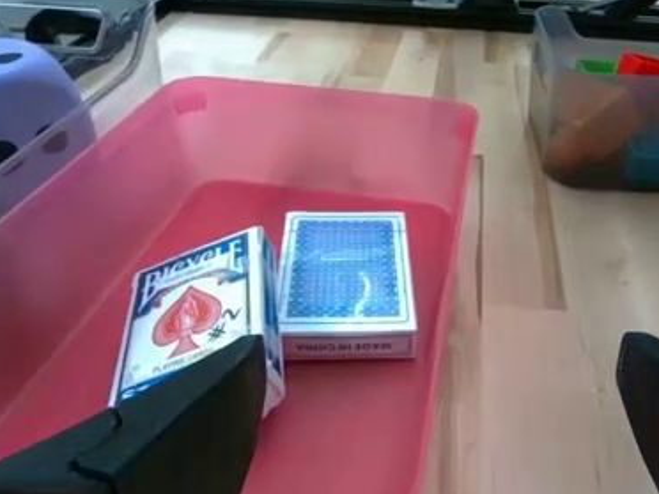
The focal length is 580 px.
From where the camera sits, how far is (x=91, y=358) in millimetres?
276

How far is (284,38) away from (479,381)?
466mm

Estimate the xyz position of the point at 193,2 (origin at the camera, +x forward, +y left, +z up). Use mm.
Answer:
(681, 152, 280)

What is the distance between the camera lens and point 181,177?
37.7cm

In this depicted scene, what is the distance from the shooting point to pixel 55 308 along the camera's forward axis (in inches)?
11.04

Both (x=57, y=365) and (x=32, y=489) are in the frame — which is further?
(x=57, y=365)

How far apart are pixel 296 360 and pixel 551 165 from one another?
0.733 feet

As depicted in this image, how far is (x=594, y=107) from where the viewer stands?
33.3 cm

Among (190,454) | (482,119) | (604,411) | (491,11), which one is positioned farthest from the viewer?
(491,11)

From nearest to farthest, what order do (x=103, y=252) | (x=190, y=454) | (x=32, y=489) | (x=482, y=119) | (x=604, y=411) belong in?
1. (x=32, y=489)
2. (x=190, y=454)
3. (x=604, y=411)
4. (x=103, y=252)
5. (x=482, y=119)

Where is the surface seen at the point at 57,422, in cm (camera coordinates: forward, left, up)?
(24.9, 11.2, -7.3)

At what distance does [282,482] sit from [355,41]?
48.2 cm

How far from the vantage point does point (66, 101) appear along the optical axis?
0.353 m

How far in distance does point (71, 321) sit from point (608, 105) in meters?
0.319

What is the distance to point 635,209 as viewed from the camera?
0.346m

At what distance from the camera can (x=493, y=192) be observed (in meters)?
0.368

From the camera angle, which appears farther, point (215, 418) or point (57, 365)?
point (57, 365)

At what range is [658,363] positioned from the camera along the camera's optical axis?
88 millimetres

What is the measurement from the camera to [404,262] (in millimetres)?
284

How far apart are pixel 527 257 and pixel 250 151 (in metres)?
0.183

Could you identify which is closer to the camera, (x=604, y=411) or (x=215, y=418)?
(x=215, y=418)

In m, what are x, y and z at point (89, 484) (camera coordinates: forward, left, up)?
(0.059, 0.023, -0.023)

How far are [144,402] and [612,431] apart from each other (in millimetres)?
212
